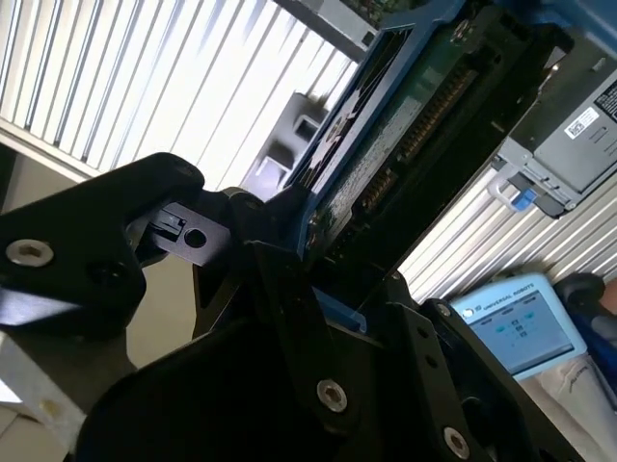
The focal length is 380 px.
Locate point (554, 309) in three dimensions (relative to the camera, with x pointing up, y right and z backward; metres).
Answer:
(-0.126, 0.386, -0.588)

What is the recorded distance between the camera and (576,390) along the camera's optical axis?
0.852 m

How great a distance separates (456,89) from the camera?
0.337 ft

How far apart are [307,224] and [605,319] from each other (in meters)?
0.610

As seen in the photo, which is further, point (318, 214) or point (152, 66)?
point (152, 66)

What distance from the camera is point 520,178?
14.04 inches

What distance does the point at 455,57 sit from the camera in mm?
102

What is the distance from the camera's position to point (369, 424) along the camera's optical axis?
0.074m

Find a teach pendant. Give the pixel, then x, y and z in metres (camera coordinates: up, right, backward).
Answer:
(520,321), at (-0.151, 0.344, -0.611)

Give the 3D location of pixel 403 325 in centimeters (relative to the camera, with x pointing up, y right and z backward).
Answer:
(-2.5, 2.5, -10.0)

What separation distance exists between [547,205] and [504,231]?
0.204 metres

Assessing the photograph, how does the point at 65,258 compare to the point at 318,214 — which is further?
the point at 318,214

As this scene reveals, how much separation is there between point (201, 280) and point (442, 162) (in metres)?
0.076

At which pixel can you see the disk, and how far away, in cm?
[414,126], 10.8 cm

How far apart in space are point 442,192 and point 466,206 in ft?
1.570

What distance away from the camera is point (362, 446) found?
0.224 ft

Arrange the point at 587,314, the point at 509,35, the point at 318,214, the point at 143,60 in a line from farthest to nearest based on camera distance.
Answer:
the point at 587,314
the point at 143,60
the point at 318,214
the point at 509,35

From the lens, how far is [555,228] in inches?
22.23

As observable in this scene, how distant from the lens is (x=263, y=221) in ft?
0.379
